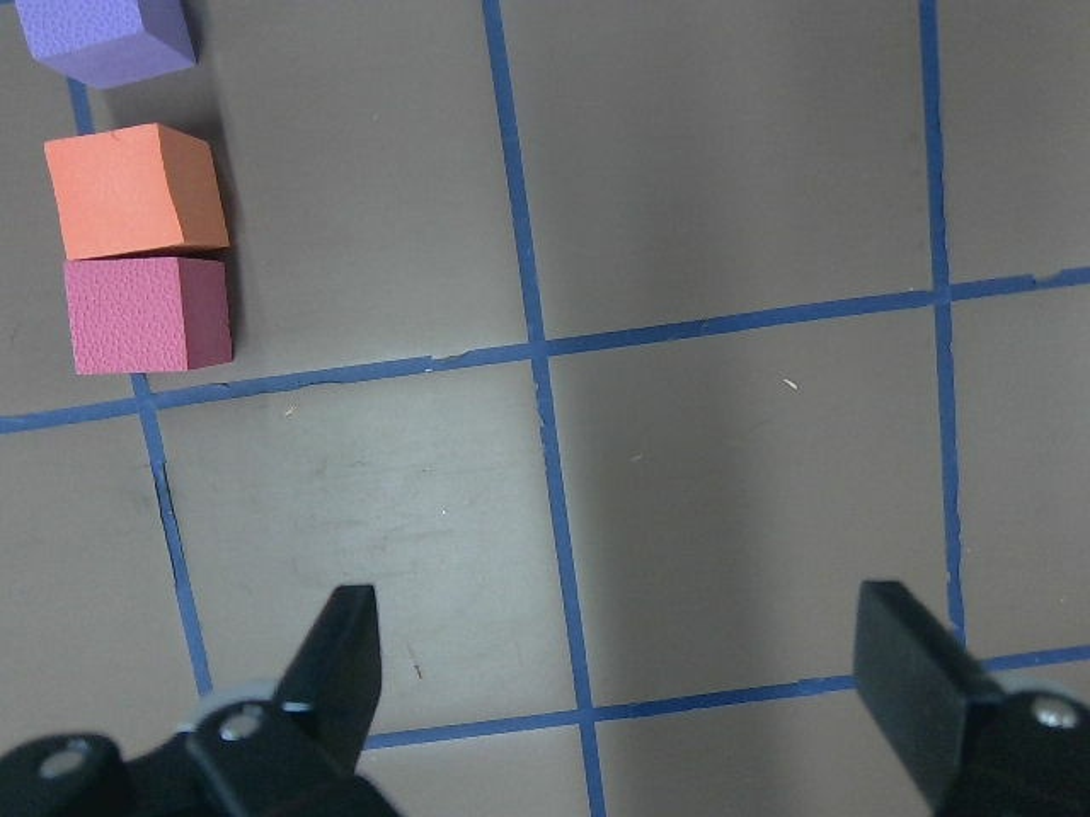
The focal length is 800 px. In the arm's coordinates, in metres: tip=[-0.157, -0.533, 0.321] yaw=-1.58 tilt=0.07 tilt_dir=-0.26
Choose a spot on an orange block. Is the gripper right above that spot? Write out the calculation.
Orange block: pixel (133, 188)
Going straight down, the gripper lands at: (581, 396)
Offset right in the image ≈ -0.227 m
Offset up in the image ≈ 0.118 m
Image right, in the arm's axes = (cos(yaw), sin(yaw)) = (cos(-1.58), sin(-1.58)) = (-0.009, -1.000)
Image up, in the arm's axes = (-sin(yaw), cos(yaw)) = (1.000, -0.009)
Move = offset right * image right + offset up * image up = -0.227 * (-0.009, -1.000) + 0.118 * (1.000, -0.009) = (0.120, 0.226) m
Goal = tip + move = (-0.157, -0.533) + (0.120, 0.226) = (-0.037, -0.307) m
Distance to move = sqrt(0.120^2 + 0.226^2) = 0.256 m
Lined up (within 0.02 m)? 0.256 >= 0.02, so no
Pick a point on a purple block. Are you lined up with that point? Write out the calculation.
Purple block: pixel (108, 43)
Going straight down, the gripper lands at: (581, 396)
Offset right in the image ≈ -0.235 m
Offset up in the image ≈ 0.189 m
Image right, in the arm's axes = (cos(yaw), sin(yaw)) = (cos(-1.58), sin(-1.58)) = (-0.009, -1.000)
Image up, in the arm's axes = (-sin(yaw), cos(yaw)) = (1.000, -0.009)
Move = offset right * image right + offset up * image up = -0.235 * (-0.009, -1.000) + 0.189 * (1.000, -0.009) = (0.191, 0.233) m
Goal = tip + move = (-0.157, -0.533) + (0.191, 0.233) = (0.034, -0.300) m
Distance to move = sqrt(0.191^2 + 0.233^2) = 0.301 m
Lined up (within 0.02 m)? 0.301 >= 0.02, so no
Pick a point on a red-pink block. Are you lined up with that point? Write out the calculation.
Red-pink block: pixel (142, 314)
Going straight down, the gripper lands at: (581, 396)
Offset right in the image ≈ -0.230 m
Offset up in the image ≈ 0.054 m
Image right, in the arm's axes = (cos(yaw), sin(yaw)) = (cos(-1.58), sin(-1.58)) = (-0.009, -1.000)
Image up, in the arm's axes = (-sin(yaw), cos(yaw)) = (1.000, -0.009)
Move = offset right * image right + offset up * image up = -0.230 * (-0.009, -1.000) + 0.054 * (1.000, -0.009) = (0.056, 0.230) m
Goal = tip + move = (-0.157, -0.533) + (0.056, 0.230) = (-0.101, -0.303) m
Distance to move = sqrt(0.056^2 + 0.230^2) = 0.237 m
Lined up (within 0.02 m)? 0.237 >= 0.02, so no
